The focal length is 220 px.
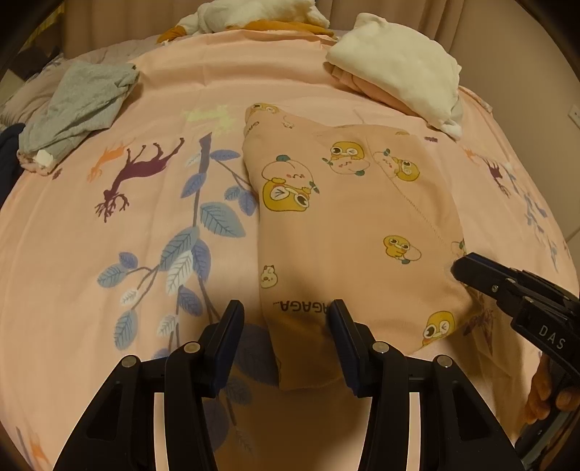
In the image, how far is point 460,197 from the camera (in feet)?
0.726

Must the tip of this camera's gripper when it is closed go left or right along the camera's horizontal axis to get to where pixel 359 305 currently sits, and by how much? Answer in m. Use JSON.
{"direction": "right", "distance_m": 0.041}

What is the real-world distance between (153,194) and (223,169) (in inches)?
2.80

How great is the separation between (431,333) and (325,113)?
29.5 cm

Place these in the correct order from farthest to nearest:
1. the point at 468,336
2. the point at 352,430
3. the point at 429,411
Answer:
the point at 468,336, the point at 352,430, the point at 429,411

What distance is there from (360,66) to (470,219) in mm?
310

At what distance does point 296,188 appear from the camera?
5.83 inches

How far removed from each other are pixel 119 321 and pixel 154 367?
8.3 cm

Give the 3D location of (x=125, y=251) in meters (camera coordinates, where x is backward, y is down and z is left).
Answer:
(-0.145, 0.003, 0.131)

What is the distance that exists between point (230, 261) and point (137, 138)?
0.779 feet

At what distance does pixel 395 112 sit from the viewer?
31.9cm

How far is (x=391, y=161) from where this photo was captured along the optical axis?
0.191 m

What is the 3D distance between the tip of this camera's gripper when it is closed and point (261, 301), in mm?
17

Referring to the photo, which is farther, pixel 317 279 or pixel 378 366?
pixel 317 279

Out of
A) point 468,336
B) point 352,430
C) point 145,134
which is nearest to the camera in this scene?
point 352,430

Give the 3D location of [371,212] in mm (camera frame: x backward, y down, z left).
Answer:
(-159, -27, -62)

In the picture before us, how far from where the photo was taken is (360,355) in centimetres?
7.4

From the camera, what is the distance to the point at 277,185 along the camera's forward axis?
0.148 metres

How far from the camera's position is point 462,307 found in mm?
122

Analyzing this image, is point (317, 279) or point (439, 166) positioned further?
point (439, 166)

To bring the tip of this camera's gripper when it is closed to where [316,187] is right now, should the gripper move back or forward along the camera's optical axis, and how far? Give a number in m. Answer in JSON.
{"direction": "forward", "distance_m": 0.026}

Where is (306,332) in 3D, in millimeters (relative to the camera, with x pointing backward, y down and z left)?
(-112, 44, -9)

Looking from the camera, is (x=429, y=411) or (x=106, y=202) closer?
(x=429, y=411)

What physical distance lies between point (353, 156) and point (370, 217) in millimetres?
77

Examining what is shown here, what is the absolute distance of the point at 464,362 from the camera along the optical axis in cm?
12.1

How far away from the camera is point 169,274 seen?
5.54 inches

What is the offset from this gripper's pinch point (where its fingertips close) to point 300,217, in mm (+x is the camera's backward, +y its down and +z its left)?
(-8, -54, -8)
